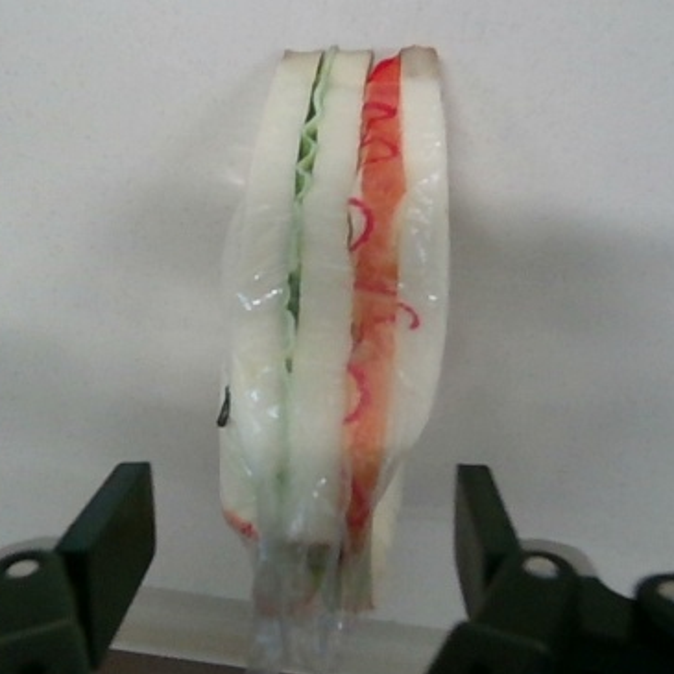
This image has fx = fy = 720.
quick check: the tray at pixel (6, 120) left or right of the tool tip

Left

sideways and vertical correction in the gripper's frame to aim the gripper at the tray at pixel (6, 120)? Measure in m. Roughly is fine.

0.10 m to the left and 0.08 m up

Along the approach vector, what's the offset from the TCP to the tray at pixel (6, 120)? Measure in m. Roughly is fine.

0.07 m

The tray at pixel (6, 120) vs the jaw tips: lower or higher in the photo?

Higher

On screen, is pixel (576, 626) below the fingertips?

Yes

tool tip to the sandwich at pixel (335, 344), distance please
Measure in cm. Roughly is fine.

4 cm

